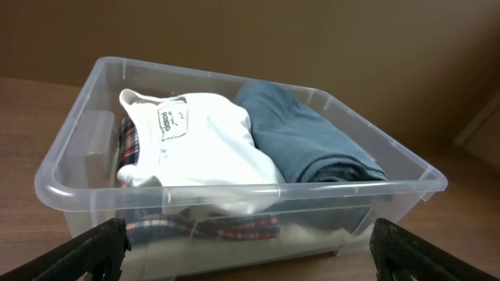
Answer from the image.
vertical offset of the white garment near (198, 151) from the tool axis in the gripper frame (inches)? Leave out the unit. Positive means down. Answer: 1.6
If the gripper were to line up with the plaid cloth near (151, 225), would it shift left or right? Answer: left
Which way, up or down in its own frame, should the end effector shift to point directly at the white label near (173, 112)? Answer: down
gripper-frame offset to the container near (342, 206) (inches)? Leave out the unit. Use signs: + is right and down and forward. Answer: 3.5, 3.6, 4.7
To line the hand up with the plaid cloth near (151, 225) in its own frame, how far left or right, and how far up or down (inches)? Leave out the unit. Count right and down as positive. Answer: -2.8, 2.5
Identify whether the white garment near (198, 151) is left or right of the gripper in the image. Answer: left
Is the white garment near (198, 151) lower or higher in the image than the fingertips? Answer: Higher
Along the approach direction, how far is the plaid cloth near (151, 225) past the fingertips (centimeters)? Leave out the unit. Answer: 6.6
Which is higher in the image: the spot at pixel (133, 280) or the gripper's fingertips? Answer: The gripper's fingertips
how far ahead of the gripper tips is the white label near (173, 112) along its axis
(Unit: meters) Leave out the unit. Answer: 0.189
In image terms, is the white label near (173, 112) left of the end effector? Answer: Yes
